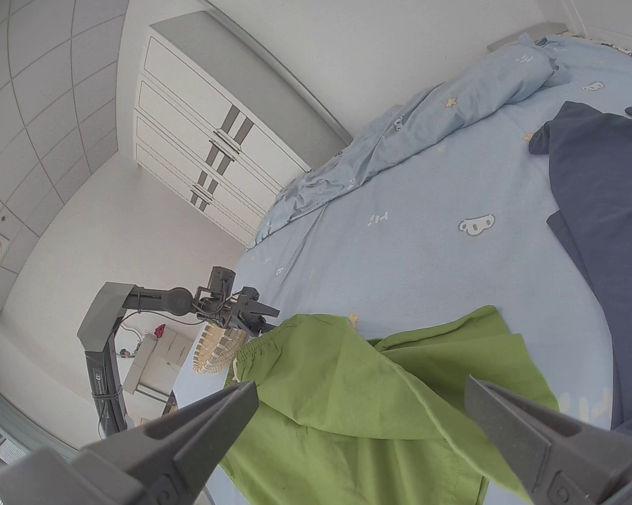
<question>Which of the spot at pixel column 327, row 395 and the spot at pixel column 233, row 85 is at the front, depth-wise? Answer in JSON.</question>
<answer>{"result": "spot at pixel column 327, row 395"}</answer>
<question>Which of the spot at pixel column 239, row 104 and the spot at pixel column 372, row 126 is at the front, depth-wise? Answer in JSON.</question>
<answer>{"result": "spot at pixel column 372, row 126"}</answer>
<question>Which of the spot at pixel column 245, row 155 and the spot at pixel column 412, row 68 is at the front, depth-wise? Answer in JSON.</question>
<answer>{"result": "spot at pixel column 412, row 68"}</answer>
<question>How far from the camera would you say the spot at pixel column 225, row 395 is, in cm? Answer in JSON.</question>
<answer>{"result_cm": 7.6}</answer>
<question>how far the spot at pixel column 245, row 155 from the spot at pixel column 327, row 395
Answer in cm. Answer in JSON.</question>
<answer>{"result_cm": 166.5}</answer>
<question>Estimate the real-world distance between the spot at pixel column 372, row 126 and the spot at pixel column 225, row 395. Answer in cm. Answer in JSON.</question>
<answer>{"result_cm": 91.8}</answer>
